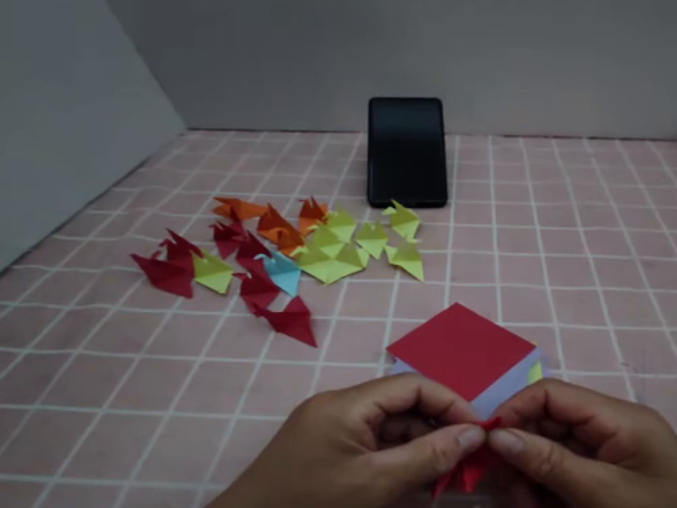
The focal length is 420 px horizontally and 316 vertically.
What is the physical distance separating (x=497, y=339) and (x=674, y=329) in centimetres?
13.2

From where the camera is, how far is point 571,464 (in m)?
0.140

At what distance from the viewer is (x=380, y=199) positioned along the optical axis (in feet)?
1.397

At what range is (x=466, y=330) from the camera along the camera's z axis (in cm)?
26.5

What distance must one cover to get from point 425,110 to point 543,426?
0.418 meters

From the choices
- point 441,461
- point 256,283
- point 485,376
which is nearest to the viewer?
point 441,461

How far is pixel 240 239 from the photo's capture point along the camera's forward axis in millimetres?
378

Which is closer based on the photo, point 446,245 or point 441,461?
point 441,461

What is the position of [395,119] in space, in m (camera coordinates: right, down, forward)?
(0.062, -0.180, 0.463)

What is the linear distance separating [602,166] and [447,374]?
384 millimetres

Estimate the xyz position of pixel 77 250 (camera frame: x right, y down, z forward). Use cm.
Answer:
(-21.5, 0.1, 42.9)

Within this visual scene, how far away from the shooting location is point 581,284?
0.978ft

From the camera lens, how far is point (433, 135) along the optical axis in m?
0.450

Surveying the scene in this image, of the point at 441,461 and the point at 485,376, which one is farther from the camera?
the point at 485,376

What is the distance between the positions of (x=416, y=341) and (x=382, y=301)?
2.50 inches

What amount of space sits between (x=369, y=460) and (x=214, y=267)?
0.877ft

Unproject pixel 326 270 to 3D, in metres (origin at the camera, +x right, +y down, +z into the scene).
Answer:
(-0.008, 0.018, 0.351)

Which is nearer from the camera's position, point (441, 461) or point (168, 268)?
point (441, 461)

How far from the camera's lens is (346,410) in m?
0.164

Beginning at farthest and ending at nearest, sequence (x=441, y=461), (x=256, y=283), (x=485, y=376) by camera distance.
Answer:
(x=256, y=283)
(x=485, y=376)
(x=441, y=461)

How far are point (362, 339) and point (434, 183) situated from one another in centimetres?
22.9

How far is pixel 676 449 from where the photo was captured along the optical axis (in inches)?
4.91

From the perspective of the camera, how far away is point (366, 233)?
1.270 ft
